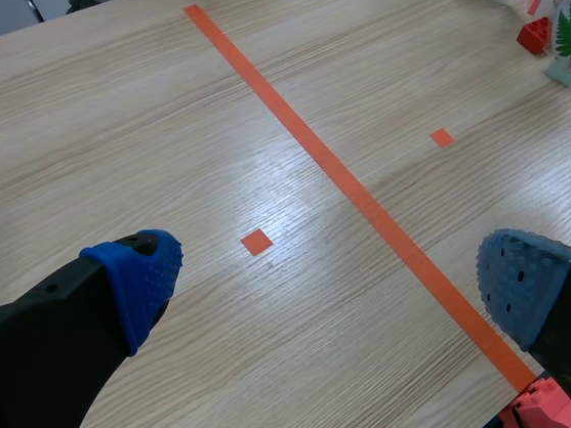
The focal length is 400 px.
- What's the z-distance of the surface at (x=195, y=261) from the camera (centimeters)? A rough figure will do.
- 33 cm.
- Which lies at a shorter distance from the camera: the surface at (x=399, y=397) or the surface at (x=382, y=179)?
- The surface at (x=399, y=397).
- Is the camera more than 20 cm away from the surface at (x=404, y=121)? Yes or no?
- Yes.
- The surface at (x=436, y=215) closer than 84 cm to the lens? Yes or no?
- Yes.
- Estimate the camera's range to the surface at (x=30, y=247). Report lengths in centimeters. A rough figure will do.
- 34 cm.
